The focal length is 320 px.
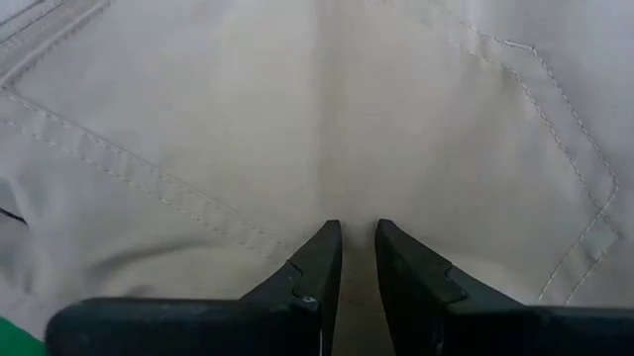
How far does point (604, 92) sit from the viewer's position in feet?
0.346

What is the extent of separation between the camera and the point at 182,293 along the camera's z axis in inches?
4.46

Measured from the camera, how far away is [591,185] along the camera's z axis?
108mm

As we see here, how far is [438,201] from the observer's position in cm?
11.1

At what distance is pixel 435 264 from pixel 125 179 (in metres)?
0.110

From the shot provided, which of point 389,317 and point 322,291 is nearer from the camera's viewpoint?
point 322,291

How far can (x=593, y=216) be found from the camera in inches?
4.24

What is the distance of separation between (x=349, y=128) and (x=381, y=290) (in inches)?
2.21

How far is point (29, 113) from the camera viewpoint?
12.2 centimetres

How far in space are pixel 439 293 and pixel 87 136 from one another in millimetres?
132

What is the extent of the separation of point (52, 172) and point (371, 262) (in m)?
0.123

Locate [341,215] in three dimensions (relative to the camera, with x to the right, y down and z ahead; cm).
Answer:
(0.8, 1.2, 11.4)

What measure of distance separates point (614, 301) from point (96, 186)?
18.4 centimetres

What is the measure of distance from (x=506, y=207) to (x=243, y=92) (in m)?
0.103

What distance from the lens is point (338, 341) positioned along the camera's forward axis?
0.362ft

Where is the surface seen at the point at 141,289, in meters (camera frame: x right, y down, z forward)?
(-0.065, 0.039, 0.115)

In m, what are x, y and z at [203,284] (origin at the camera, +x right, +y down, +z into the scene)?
(-0.041, 0.037, 0.113)

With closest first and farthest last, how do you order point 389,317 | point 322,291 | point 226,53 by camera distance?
point 322,291 → point 389,317 → point 226,53

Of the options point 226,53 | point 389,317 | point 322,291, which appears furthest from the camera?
point 226,53

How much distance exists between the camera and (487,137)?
0.112 metres

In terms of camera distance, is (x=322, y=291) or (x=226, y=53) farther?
(x=226, y=53)

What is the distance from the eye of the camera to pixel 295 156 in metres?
0.116
